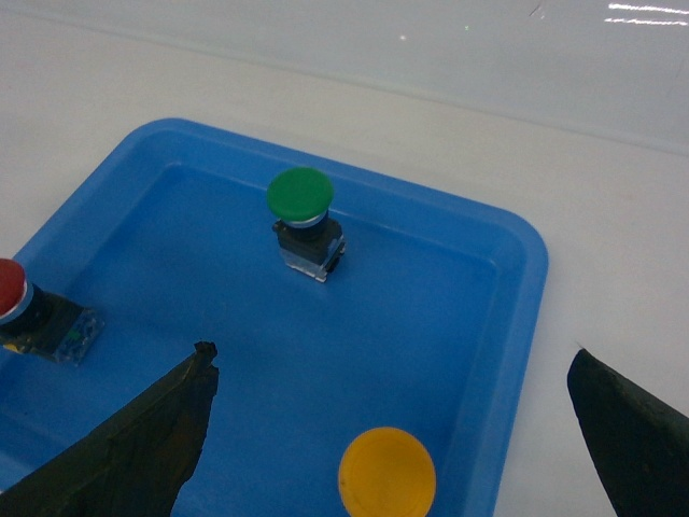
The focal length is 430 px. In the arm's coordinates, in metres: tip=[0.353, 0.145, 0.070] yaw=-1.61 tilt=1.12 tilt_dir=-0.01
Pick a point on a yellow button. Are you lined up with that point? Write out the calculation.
Yellow button: at (387, 472)
Spot straight below the gripper: (390, 447)
Gap right in the image ~ -0.002 m
Gap up in the image ~ -0.009 m
Image right, in the arm's axes = (cos(yaw), sin(yaw)) = (cos(-1.61), sin(-1.61)) = (-0.039, -0.999)
Image up, in the arm's axes = (-sin(yaw), cos(yaw)) = (0.999, -0.039)
Move = gap right * image right + gap up * image up = -0.002 * (-0.039, -0.999) + (-0.009) * (0.999, -0.039) = (-0.009, 0.002) m
Goal = tip + move = (0.353, 0.145) + (-0.009, 0.002) = (0.344, 0.147) m
Length of the move = sqrt((-0.009)**2 + 0.002**2) = 0.009 m
Lined up (within 0.02 m)? 0.009 < 0.02, so yes
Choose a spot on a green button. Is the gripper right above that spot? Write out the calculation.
Green button: at (299, 194)
Spot straight below the gripper: (390, 447)
Gap right in the image ~ -0.047 m
Gap up in the image ~ 0.134 m
Image right, in the arm's axes = (cos(yaw), sin(yaw)) = (cos(-1.61), sin(-1.61)) = (-0.039, -0.999)
Image up, in the arm's axes = (-sin(yaw), cos(yaw)) = (0.999, -0.039)
Move = gap right * image right + gap up * image up = -0.047 * (-0.039, -0.999) + 0.134 * (0.999, -0.039) = (0.136, 0.042) m
Goal = tip + move = (0.353, 0.145) + (0.136, 0.042) = (0.489, 0.187) m
Length of the move = sqrt(0.136**2 + 0.042**2) = 0.142 m
Lined up (within 0.02 m)? 0.142 >= 0.02, so no
